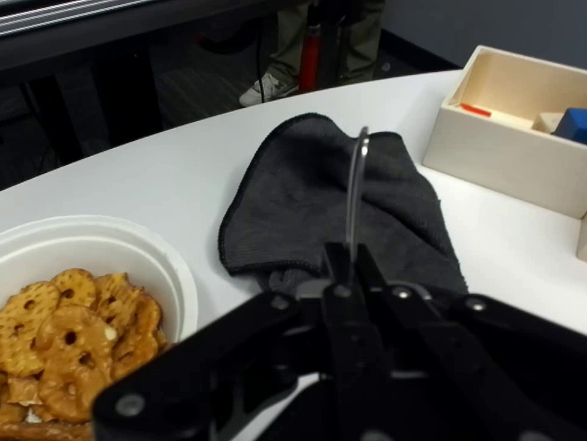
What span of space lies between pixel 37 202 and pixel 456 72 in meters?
0.471

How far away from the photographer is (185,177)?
391 millimetres

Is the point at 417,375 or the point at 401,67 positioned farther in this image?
the point at 401,67

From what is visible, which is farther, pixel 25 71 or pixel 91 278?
pixel 25 71

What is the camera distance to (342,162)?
333mm

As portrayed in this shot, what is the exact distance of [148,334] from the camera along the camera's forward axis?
0.815ft

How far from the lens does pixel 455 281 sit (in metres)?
0.272

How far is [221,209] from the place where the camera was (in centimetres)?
36.5

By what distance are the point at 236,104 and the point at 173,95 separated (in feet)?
0.949

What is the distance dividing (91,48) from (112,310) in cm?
22.6

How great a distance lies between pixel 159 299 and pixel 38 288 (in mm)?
73

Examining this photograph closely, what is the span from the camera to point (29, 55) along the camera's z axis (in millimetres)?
338

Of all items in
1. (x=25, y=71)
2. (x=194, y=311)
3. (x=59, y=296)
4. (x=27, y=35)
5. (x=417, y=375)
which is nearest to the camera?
(x=417, y=375)

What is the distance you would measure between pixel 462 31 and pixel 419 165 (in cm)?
174.2

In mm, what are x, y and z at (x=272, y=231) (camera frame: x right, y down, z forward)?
(-15, 8, 308)

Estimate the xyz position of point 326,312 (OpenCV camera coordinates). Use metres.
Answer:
(0.008, 0.024, 0.117)

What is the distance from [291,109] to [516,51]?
1.591 m

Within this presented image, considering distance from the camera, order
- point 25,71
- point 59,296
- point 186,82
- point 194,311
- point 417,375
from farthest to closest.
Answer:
point 186,82 → point 25,71 → point 59,296 → point 194,311 → point 417,375

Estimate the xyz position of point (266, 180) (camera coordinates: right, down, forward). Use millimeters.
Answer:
(-21, -31, 345)

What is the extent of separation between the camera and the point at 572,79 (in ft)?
1.433

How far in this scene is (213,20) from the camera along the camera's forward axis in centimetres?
41.1

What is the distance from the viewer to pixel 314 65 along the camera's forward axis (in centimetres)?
62.1
